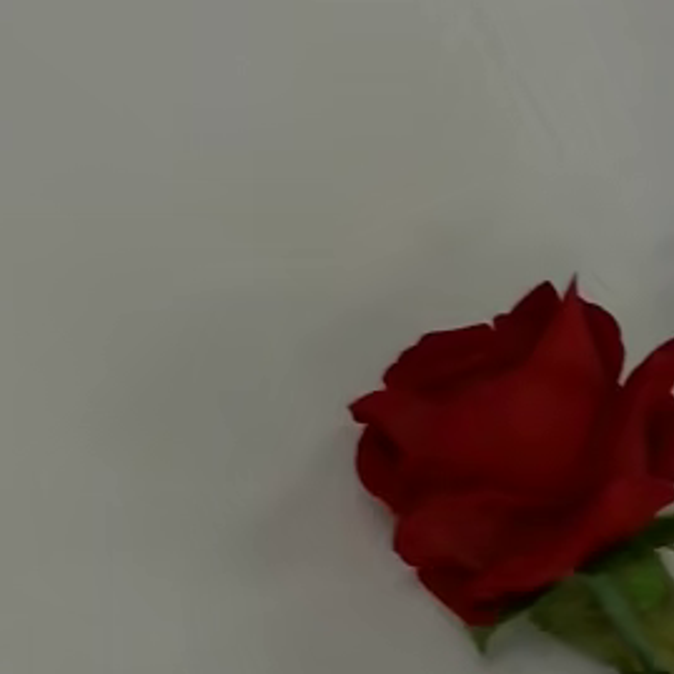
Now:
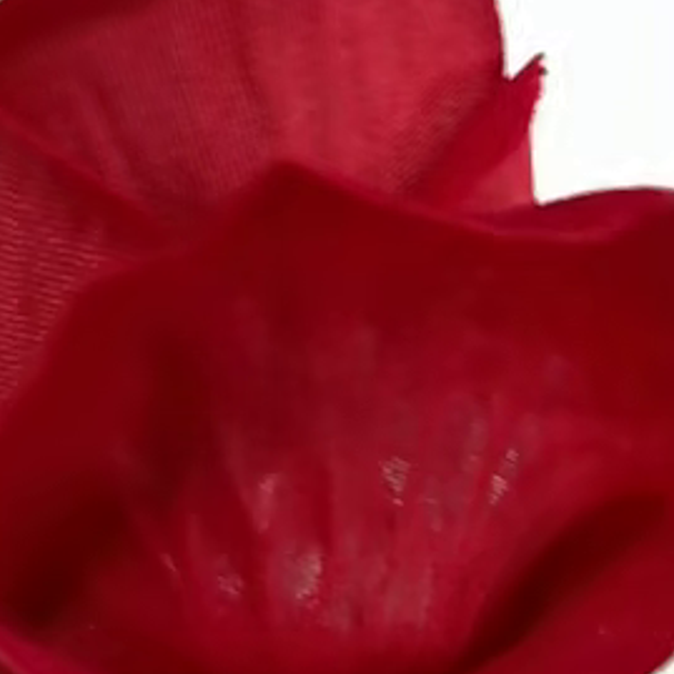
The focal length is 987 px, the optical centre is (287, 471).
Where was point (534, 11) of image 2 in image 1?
out of view
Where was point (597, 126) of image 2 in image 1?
out of view
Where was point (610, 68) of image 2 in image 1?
out of view
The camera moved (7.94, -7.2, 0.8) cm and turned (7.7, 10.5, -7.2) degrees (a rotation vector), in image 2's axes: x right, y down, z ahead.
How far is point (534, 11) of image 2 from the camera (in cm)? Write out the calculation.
Same point in image 1: out of view, so can't triangulate
Estimated depth ≈ 47.0 cm
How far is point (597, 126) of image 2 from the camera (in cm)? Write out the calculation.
Same point in image 1: out of view, so can't triangulate
Estimated depth ≈ 46.4 cm
